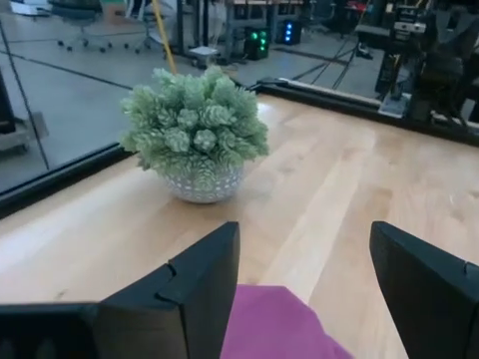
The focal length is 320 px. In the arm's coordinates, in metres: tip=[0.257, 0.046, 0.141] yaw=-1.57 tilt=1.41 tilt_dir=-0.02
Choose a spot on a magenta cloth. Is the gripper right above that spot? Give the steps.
Magenta cloth: at (274, 329)
Going straight down, the gripper lands: below the picture
Error right in the picture ≈ 0.002 m
Error up in the picture ≈ 0.050 m
Picture right, in the arm's axes = (cos(yaw), sin(yaw)) = (cos(-1.57), sin(-1.57)) = (0.001, -1.000)
Picture up, in the arm's axes = (-sin(yaw), cos(yaw)) = (1.000, 0.001)
Move = error right × picture right + error up × picture up = 0.002 × (0.001, -1.000) + 0.050 × (1.000, 0.001) = (0.050, -0.002) m
Goal = tip + move = (0.257, 0.046) + (0.050, -0.002) = (0.307, 0.044) m
Distance to move = √(0.050² + (-0.002)²) = 0.050 m
Lined up (within 0.02 m)? 0.050 ≥ 0.02, so no
